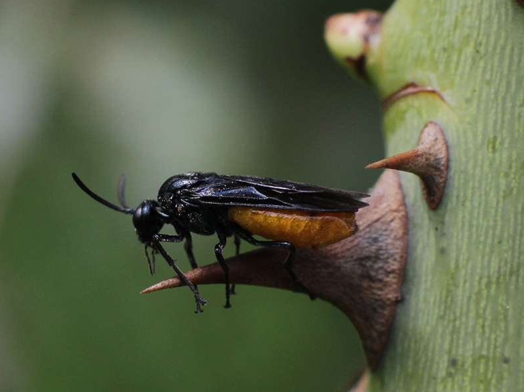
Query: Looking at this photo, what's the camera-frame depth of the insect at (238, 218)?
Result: Roughly 3.5 cm
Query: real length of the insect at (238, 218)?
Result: Roughly 1.1 cm
